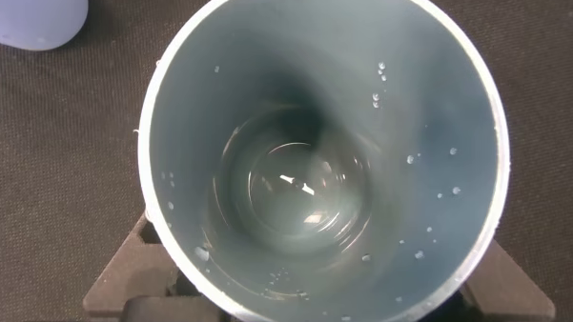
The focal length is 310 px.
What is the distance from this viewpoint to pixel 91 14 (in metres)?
0.169

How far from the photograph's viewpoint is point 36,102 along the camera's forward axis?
0.162 meters

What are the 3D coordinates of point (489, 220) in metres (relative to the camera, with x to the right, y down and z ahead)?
(0.044, 0.013, 0.067)

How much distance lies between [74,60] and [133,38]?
3.4 centimetres

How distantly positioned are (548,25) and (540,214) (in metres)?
0.110

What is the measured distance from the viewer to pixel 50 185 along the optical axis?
0.515 ft

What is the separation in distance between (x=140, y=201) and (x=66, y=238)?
4.2 cm

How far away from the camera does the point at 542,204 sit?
171 millimetres

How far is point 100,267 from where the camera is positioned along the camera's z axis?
0.153m

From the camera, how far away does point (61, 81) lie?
0.164 meters

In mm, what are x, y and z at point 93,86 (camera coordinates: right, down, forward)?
(-105, -41, 164)

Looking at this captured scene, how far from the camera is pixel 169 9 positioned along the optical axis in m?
0.171

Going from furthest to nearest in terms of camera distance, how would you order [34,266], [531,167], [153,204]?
1. [531,167]
2. [34,266]
3. [153,204]

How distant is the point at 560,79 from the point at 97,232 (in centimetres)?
26.8

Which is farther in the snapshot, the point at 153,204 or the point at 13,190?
the point at 13,190

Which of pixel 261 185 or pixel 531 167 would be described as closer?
pixel 261 185

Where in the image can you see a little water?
(299, 192)

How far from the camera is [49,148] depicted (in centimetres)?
15.9
